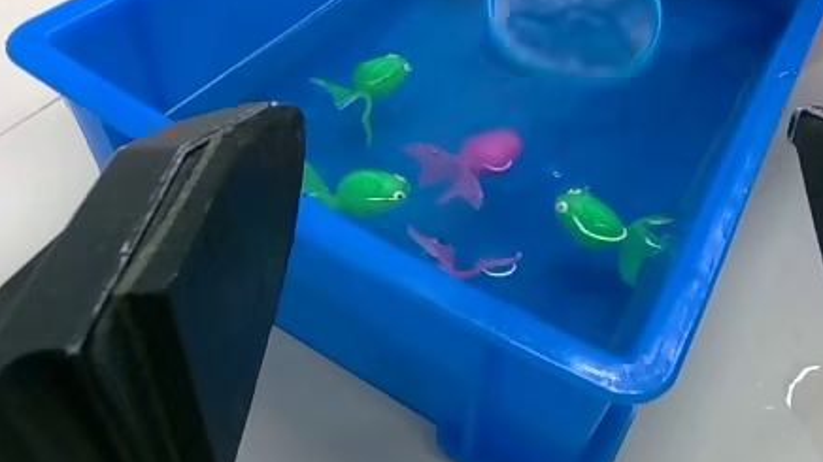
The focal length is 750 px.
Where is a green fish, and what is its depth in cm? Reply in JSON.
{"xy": [378, 78], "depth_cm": 28.3}
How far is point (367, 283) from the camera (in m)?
0.173
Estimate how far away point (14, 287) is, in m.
0.058
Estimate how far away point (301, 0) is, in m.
0.288
